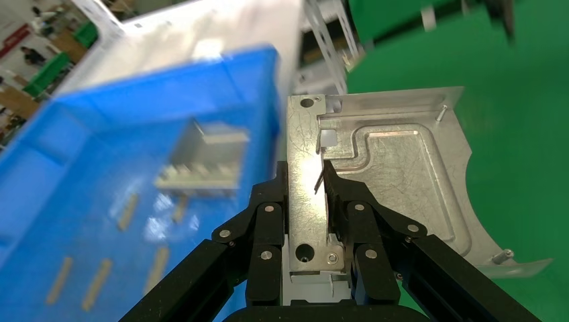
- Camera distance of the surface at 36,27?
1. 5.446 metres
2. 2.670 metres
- 2
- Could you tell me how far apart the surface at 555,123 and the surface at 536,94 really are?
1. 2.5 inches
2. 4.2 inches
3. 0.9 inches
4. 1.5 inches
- 1
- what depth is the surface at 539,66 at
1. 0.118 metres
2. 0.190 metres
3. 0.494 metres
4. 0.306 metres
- 3
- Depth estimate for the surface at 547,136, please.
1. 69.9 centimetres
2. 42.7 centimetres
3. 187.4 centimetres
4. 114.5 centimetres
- 2
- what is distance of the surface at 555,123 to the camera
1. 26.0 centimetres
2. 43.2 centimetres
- 2
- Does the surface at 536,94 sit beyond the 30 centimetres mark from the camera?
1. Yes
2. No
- 1
